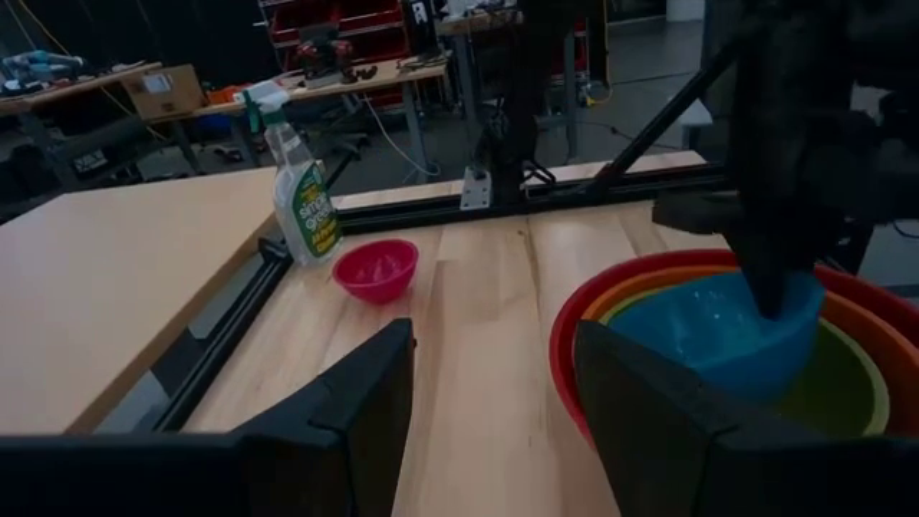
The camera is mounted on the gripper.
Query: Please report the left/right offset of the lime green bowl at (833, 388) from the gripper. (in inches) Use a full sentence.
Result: Lining my fingers up with the lime green bowl at (833, 388) takes a sideways move of 10 in to the right.
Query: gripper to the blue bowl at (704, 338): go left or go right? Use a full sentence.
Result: To reach the blue bowl at (704, 338), the hand has to go right.
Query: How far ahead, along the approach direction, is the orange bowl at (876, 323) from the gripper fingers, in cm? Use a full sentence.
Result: The remaining forward travel before the fingers are even with the orange bowl at (876, 323) is 19 cm.
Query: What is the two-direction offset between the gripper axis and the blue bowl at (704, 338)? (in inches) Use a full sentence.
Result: The in-plane displacement from the gripper axis to the blue bowl at (704, 338) amounts to 7 in to the right and 5 in down.
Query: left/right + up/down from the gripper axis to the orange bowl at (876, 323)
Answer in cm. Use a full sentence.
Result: Aligning the claw with the orange bowl at (876, 323) in the gripper's own frame takes 28 cm to the right and 9 cm down.
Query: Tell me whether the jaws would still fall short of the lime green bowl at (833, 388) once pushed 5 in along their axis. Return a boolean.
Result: true
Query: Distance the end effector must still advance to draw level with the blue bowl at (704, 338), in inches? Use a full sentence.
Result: Depth-wise, along the approach, the blue bowl at (704, 338) lies in front of the fingers by 9 in.
